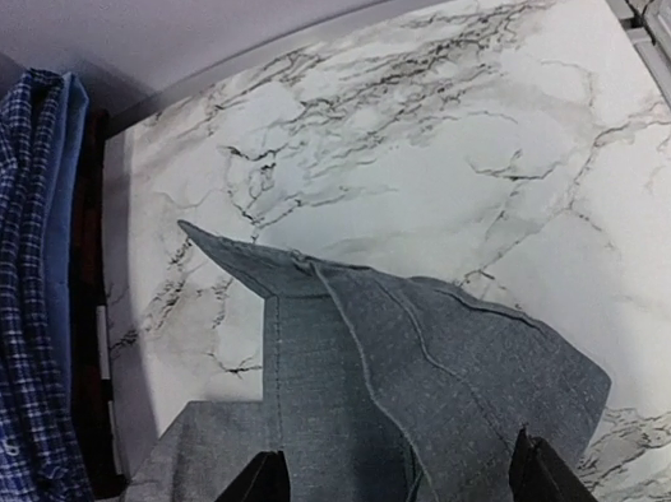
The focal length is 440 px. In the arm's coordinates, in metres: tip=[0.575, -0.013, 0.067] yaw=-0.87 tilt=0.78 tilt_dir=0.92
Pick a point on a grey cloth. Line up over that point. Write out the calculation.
Grey cloth: pixel (390, 370)
Spot straight below the gripper: (417, 447)
Gap right in the picture ≈ -0.006 m
Gap up in the picture ≈ 0.026 m
Picture right, in the arm's axes = (cos(yaw), sin(yaw)) = (cos(-0.87), sin(-0.87)) = (0.645, -0.764)
Picture up, in the arm's axes = (-sin(yaw), cos(yaw)) = (0.764, 0.645)
Move = gap right × picture right + gap up × picture up = -0.006 × (0.645, -0.764) + 0.026 × (0.764, 0.645) = (0.016, 0.021) m
New position = tip + move = (0.575, -0.013) + (0.016, 0.021) = (0.591, 0.008) m
Distance to move = √(0.016² + 0.021²) = 0.026 m
Lined up before the move (within 0.02 m)? 0.026 ≥ 0.02, so no
